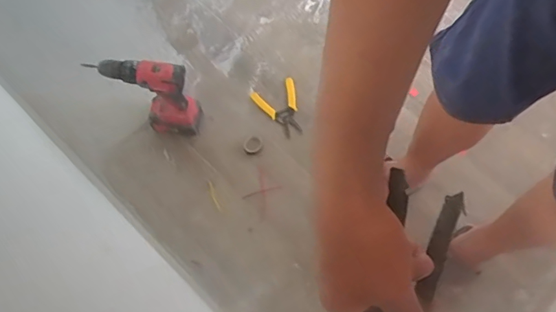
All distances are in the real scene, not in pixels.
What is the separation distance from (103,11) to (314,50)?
0.59 metres

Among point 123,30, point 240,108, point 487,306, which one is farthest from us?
point 123,30

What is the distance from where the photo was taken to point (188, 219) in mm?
1079

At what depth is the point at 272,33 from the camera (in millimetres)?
1230

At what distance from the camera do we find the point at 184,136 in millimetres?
1145

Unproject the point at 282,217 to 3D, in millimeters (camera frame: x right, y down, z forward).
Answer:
(10, 139, 1083)

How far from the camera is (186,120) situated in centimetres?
112.8

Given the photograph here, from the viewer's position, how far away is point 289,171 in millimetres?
1088

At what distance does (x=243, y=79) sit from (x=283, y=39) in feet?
0.48

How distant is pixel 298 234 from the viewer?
42.39 inches

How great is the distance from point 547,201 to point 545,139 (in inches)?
16.54

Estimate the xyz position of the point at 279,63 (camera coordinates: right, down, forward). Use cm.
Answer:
(0.5, -23.2, 119.7)

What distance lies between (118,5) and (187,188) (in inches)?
22.11

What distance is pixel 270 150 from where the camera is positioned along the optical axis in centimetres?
113.5

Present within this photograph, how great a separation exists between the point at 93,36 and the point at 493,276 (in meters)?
1.18

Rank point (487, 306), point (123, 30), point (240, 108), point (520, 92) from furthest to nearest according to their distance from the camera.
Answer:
point (123, 30) → point (240, 108) → point (487, 306) → point (520, 92)

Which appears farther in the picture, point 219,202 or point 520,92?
point 219,202

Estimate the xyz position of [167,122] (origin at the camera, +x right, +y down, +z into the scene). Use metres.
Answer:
(-0.257, -0.079, 1.112)

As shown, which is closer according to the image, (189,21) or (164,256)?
(164,256)

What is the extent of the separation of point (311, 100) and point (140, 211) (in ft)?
1.57

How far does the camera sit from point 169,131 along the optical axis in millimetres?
1146

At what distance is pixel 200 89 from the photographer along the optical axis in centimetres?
119.5
